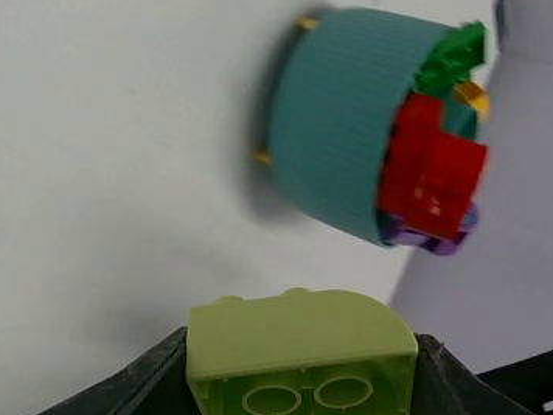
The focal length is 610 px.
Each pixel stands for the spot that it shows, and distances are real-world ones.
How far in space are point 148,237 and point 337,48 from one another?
15.7cm

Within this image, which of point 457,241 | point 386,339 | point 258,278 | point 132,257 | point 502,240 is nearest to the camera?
point 386,339

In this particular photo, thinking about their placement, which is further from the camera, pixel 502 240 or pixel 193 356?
pixel 502 240

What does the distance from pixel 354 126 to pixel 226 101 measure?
0.078 metres

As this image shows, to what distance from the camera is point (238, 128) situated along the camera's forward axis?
1.283 feet

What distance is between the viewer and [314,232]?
0.539 meters

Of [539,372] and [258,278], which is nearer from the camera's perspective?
[539,372]

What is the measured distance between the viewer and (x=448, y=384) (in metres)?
0.102

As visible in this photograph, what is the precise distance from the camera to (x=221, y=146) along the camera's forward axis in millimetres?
383

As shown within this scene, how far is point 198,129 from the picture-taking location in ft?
1.179

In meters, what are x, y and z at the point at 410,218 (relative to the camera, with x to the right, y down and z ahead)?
(0.080, 0.007, 0.360)

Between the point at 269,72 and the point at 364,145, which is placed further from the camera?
the point at 269,72

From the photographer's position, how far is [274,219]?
469 mm

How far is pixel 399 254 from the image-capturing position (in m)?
0.776

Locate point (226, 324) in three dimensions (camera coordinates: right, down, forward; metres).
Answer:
(-0.011, 0.025, 0.131)

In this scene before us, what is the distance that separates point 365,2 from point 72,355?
328 millimetres

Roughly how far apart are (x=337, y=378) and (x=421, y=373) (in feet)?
0.057

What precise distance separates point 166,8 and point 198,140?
0.078 metres

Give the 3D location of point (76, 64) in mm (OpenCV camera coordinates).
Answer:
(-85, -60, 277)

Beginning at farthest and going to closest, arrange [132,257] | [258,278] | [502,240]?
1. [502,240]
2. [258,278]
3. [132,257]

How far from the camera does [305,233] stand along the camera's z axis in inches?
20.58

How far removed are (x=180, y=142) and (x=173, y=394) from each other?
24.7cm

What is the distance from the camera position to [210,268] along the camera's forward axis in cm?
41.7
